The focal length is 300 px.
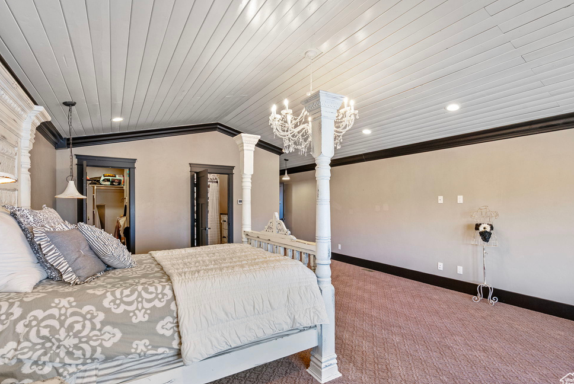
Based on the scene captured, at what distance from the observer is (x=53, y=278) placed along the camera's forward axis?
5.63 feet

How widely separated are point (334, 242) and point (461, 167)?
308 cm

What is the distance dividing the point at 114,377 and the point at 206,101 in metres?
3.26

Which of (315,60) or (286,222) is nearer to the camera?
(315,60)

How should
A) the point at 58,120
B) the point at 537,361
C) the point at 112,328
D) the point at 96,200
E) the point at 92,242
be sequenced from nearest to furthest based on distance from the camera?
1. the point at 112,328
2. the point at 92,242
3. the point at 537,361
4. the point at 58,120
5. the point at 96,200

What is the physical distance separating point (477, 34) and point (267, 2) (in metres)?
1.65

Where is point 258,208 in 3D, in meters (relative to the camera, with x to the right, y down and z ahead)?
(-0.57, 0.34, 6.00)

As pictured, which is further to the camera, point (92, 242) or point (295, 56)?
point (295, 56)

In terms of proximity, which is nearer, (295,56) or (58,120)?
(295,56)

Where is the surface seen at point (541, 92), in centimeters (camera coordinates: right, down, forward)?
(252, -99, 300)

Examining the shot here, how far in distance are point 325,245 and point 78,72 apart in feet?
7.81

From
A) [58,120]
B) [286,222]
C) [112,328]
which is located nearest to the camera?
[112,328]

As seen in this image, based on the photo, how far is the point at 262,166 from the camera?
6.12 metres

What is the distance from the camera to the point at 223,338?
1.77 metres

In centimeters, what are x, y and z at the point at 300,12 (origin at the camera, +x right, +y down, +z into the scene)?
(9, -128, 214)

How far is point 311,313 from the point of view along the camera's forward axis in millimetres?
2103

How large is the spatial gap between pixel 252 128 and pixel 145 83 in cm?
269

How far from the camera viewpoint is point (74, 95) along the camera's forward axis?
283 centimetres

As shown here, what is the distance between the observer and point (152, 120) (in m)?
4.42

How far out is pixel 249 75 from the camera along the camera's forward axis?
315cm

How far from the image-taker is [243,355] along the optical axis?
1965 mm

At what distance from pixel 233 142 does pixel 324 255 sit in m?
4.08

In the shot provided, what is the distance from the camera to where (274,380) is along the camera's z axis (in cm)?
218
